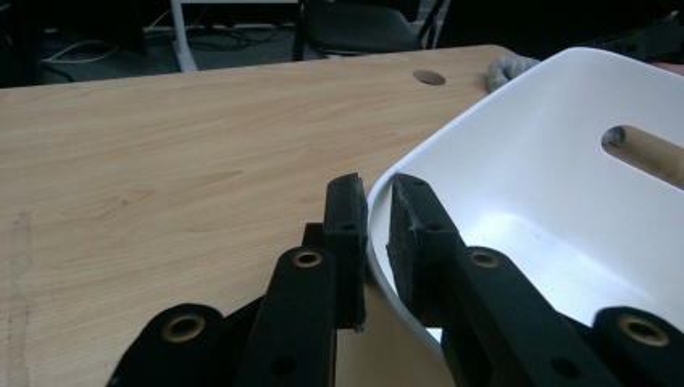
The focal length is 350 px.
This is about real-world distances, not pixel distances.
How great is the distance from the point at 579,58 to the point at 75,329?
13.84 inches

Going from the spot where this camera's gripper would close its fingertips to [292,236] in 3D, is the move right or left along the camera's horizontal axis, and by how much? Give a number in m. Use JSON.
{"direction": "left", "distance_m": 0.047}

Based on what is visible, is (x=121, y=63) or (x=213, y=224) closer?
(x=213, y=224)

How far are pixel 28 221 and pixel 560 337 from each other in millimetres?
319

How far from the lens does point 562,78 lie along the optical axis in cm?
23.4

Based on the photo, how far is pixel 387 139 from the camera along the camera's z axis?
38.2 centimetres

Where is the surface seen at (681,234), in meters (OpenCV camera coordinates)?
(0.232, 0.028, 0.238)

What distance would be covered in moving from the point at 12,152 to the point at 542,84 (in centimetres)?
41.5

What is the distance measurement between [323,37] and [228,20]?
1.241 meters

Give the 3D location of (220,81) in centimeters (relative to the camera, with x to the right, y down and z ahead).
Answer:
(-14.7, -13.6, 42.1)

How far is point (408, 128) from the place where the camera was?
0.404 meters

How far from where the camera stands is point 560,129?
0.253 m

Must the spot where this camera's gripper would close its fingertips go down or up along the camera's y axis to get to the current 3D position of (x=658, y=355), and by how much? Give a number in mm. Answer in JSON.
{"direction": "down", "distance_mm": 16}

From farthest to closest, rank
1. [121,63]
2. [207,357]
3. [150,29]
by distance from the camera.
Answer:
[150,29]
[121,63]
[207,357]

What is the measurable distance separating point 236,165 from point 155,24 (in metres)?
1.855

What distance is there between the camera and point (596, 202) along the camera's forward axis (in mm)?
264

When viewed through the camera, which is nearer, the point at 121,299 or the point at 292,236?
the point at 121,299

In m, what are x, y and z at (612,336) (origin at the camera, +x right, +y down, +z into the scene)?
(0.043, 0.023, 0.055)

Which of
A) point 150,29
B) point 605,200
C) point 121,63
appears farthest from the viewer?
point 150,29

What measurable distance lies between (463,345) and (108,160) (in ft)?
1.074

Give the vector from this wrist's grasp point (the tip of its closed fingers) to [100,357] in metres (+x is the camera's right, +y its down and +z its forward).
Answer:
(-0.142, 0.082, 0.077)

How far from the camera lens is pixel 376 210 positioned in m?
0.122

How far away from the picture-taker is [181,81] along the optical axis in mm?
408

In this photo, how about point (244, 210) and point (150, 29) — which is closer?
point (244, 210)

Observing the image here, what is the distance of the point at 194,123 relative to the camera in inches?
13.90

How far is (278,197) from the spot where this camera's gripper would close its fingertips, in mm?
193

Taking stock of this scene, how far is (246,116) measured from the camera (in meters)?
0.375
